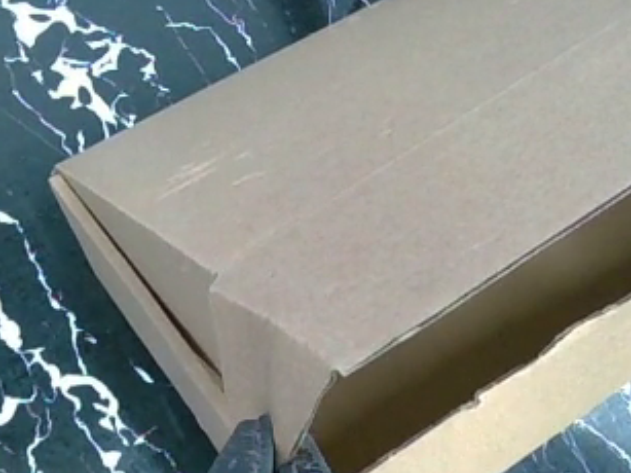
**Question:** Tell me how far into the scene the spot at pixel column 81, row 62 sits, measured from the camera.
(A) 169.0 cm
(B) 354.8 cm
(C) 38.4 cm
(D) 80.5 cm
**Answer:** (C) 38.4 cm

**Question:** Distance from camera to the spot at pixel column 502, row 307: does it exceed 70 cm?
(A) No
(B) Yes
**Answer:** (A) No

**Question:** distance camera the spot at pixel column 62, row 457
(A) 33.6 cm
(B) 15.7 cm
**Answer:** (A) 33.6 cm

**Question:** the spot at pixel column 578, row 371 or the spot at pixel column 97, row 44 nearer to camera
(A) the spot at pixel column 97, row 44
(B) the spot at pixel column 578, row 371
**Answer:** (B) the spot at pixel column 578, row 371

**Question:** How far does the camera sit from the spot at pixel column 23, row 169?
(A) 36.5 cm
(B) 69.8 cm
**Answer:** (A) 36.5 cm

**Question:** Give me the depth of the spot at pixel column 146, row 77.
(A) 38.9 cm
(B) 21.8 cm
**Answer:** (A) 38.9 cm

